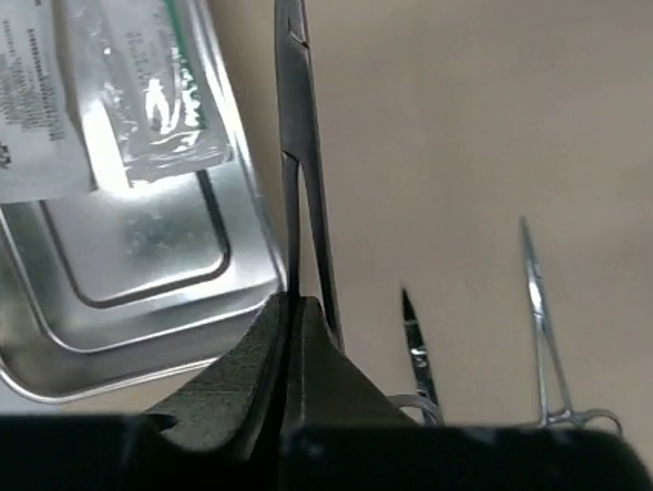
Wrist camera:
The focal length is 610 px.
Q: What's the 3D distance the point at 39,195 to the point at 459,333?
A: 24.5cm
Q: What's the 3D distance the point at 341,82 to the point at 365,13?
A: 3.6cm
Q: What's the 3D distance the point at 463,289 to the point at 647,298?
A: 10.6cm
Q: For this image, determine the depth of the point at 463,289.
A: 34.1cm
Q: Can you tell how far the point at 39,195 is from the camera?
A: 32.2cm
